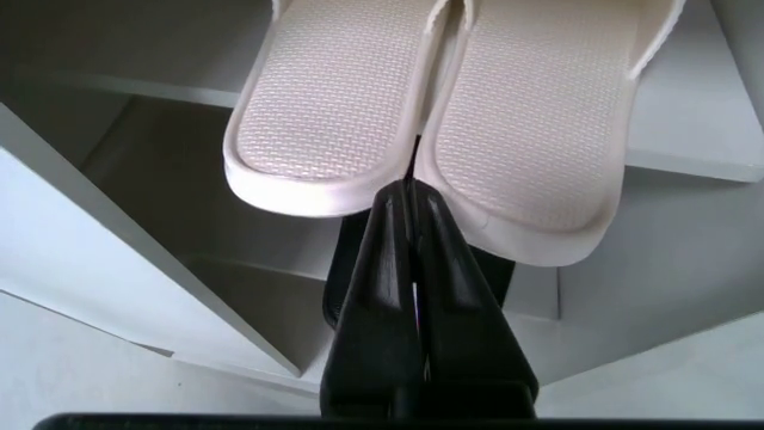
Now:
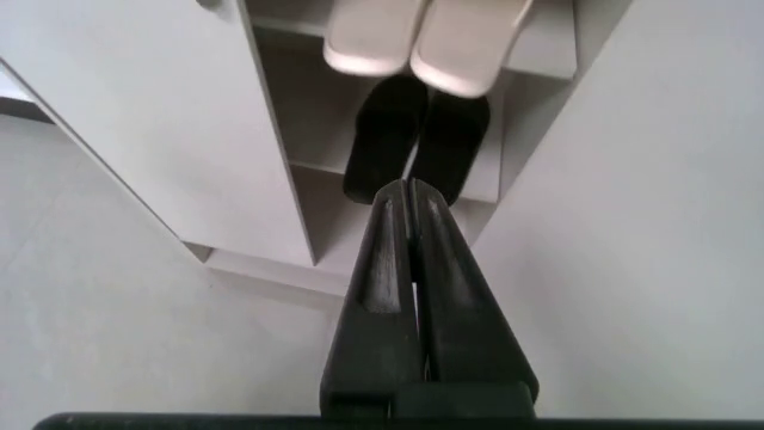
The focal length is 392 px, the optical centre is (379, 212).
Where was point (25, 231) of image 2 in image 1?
out of view
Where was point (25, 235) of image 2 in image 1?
out of view
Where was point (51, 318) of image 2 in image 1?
out of view
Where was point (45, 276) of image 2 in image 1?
out of view
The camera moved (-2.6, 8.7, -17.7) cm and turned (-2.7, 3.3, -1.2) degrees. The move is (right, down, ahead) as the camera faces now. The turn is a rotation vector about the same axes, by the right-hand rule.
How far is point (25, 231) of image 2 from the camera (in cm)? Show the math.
Same point in image 1: out of view, so can't triangulate
Estimated depth ~ 92.6 cm
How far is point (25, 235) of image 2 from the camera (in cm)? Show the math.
Same point in image 1: out of view, so can't triangulate
Estimated depth ~ 91.9 cm
